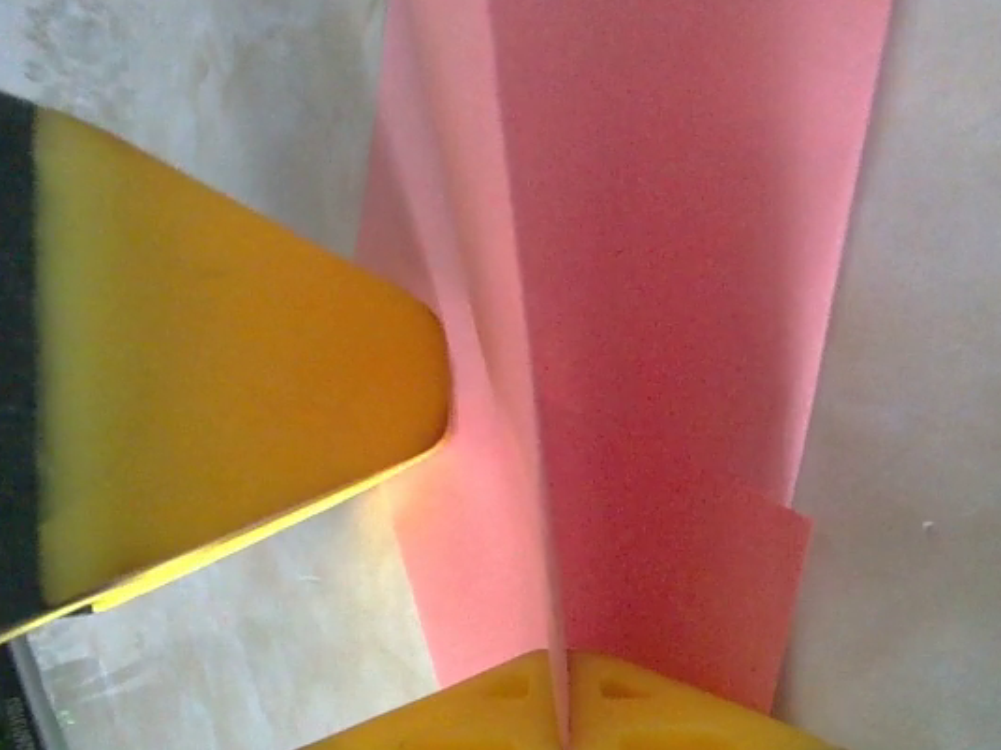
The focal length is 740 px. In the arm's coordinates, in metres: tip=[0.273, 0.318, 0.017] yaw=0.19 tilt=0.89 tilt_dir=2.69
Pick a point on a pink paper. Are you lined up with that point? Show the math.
Pink paper: pixel (620, 141)
Spot straight below the gripper: (602, 676)
Gap right in the picture ≈ 0.006 m
Gap up in the picture ≈ 0.069 m
Picture right, in the arm's axes = (cos(yaw), sin(yaw)) = (cos(0.19), sin(0.19)) = (0.982, 0.189)
Picture up, in the arm's axes = (-sin(yaw), cos(yaw)) = (-0.189, 0.982)
Move = gap right × picture right + gap up × picture up = 0.006 × (0.982, 0.189) + 0.069 × (-0.189, 0.982) = (-0.007, 0.069) m
Goal = tip + move = (0.273, 0.318) + (-0.007, 0.069) = (0.266, 0.387) m
Length of the move = √((-0.007)² + 0.069²) = 0.069 m
Lined up (within 0.02 m)? 0.069 ≥ 0.02, so no
